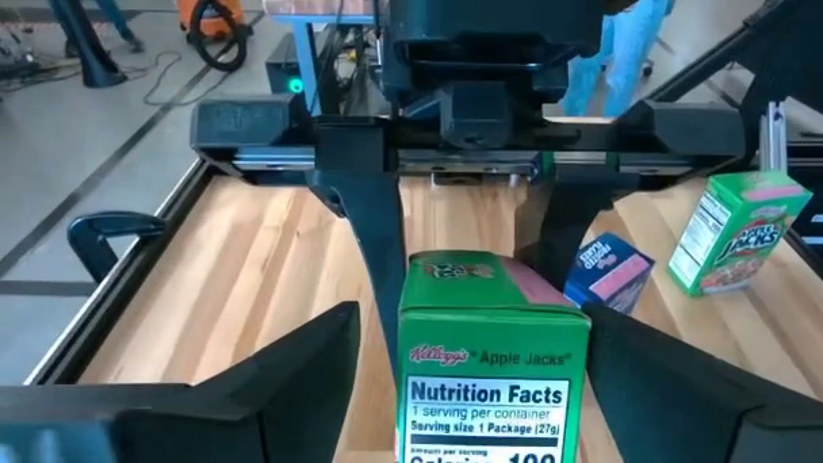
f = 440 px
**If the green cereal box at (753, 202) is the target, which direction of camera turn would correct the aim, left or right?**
Right.

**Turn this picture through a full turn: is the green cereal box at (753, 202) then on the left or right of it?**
Right.

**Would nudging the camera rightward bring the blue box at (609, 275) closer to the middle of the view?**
Yes.

